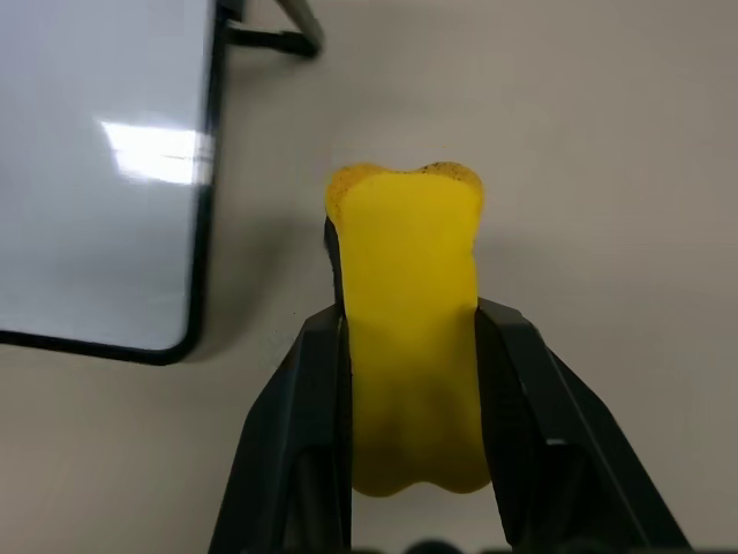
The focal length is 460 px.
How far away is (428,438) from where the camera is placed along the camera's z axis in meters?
0.088

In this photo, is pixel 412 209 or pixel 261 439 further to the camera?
pixel 412 209

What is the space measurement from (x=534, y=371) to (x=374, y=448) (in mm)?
34

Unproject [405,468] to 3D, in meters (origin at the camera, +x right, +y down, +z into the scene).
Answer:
(0.008, 0.036, 0.086)

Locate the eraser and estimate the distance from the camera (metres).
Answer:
(406,323), 0.090 metres

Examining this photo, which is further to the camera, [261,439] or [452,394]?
[452,394]

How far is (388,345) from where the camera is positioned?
0.291 feet

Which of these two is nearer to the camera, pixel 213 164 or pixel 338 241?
pixel 338 241

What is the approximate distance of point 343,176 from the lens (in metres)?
0.096

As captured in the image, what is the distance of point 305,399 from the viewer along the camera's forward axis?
2.61 inches

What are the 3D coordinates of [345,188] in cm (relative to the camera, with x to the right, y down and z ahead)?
(-0.4, -1.8, 9.4)

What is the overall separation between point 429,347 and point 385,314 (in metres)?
0.011

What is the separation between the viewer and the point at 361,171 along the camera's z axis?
9.6 cm

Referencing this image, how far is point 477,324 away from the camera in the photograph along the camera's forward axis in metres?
0.090

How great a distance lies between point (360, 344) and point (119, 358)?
9.7 cm

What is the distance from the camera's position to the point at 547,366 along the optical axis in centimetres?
7.1

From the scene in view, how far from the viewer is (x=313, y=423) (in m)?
0.063

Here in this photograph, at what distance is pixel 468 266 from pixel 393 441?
0.038 meters
